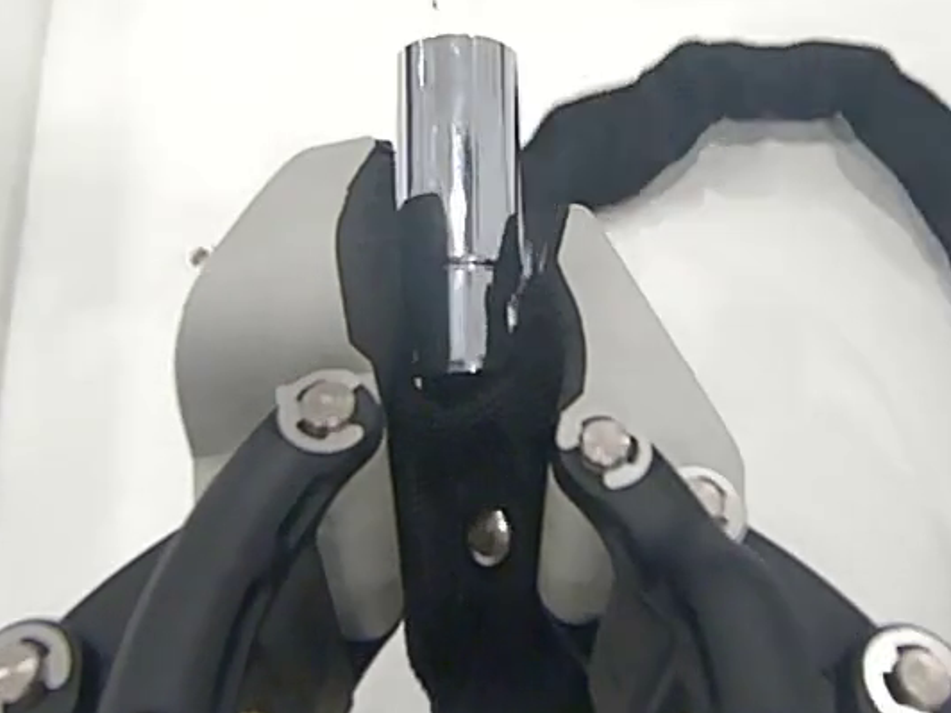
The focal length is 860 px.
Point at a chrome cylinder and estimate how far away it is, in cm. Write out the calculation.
Position in the image: (458, 83)
Edge pixels: (401, 207), (520, 202)
Size in the image = √((520 - 401)² + (207 - 202)²) = 119 px
True size ≈ 1.7 cm
Distance = focal length × true size / size in the image = 860 × 1.7 / 119 = 12.3 cm
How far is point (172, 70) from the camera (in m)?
0.258
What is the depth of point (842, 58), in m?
0.218
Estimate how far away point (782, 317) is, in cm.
20.4
